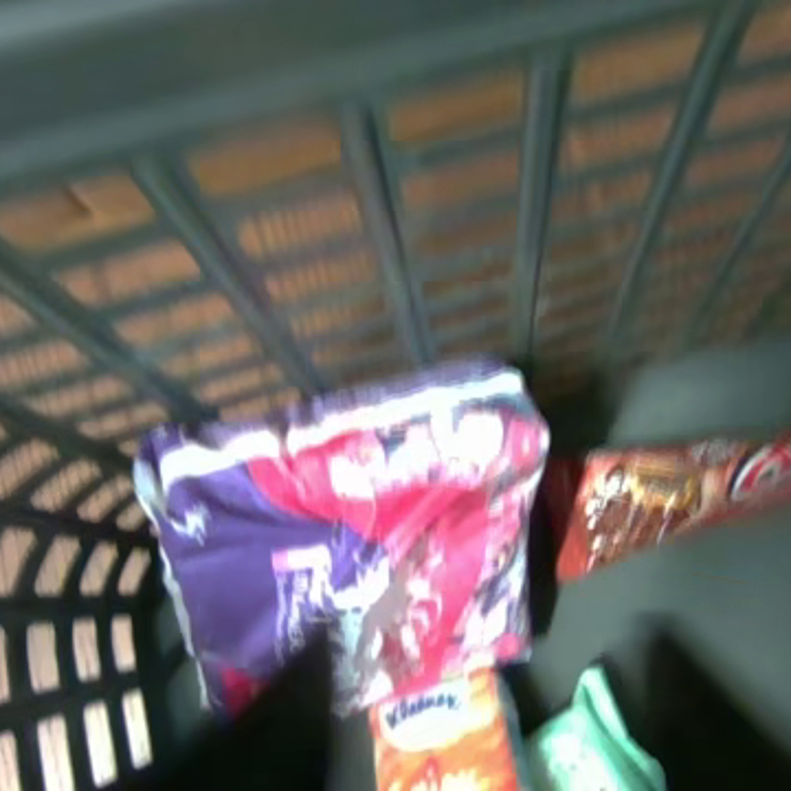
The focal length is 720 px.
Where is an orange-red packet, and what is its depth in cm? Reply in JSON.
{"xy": [440, 728], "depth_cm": 25.1}
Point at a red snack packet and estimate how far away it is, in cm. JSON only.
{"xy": [629, 497], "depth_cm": 29.5}
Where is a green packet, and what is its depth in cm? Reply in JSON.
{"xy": [585, 754], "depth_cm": 26.7}
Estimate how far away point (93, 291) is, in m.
0.146
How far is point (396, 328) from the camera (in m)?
0.209
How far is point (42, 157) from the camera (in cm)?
11.0
